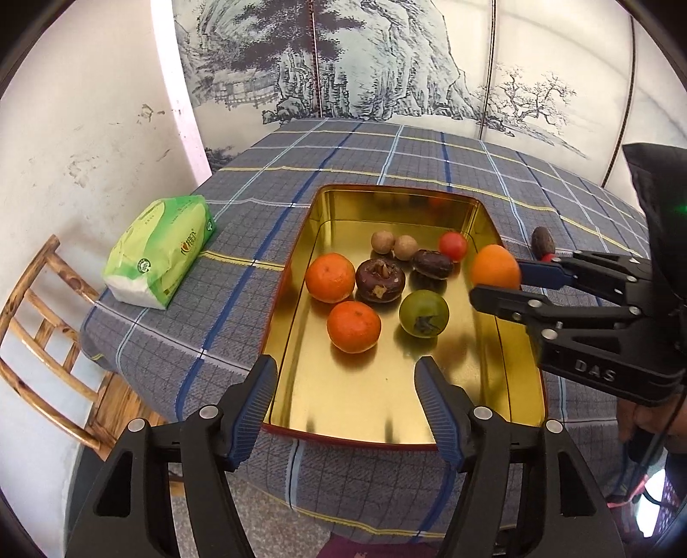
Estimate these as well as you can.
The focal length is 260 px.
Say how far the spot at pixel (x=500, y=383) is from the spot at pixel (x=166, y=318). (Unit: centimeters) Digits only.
30.6
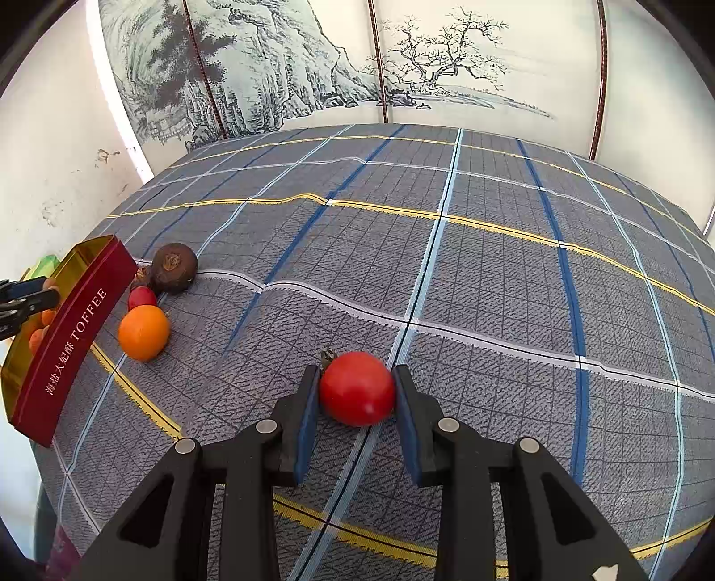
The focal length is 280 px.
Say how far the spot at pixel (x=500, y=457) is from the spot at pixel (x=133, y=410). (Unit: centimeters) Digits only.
20.1
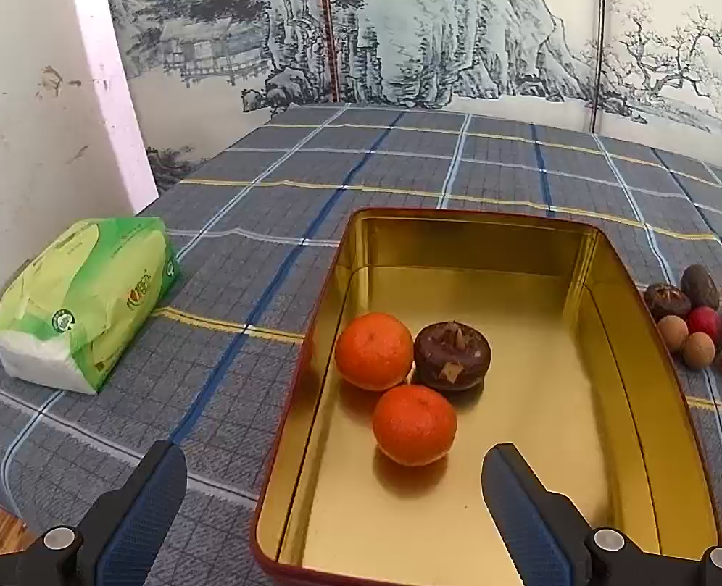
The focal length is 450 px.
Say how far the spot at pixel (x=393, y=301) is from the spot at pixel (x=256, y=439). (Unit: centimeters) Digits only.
13.0
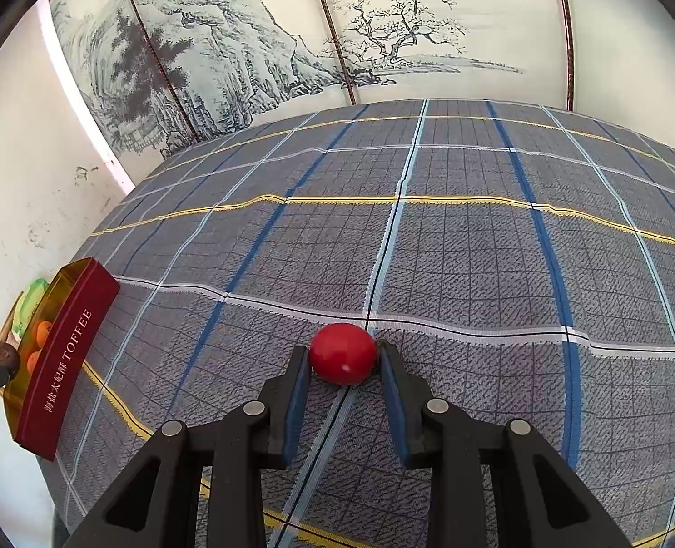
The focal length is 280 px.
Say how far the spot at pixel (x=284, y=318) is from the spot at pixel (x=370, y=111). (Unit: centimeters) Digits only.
37.9
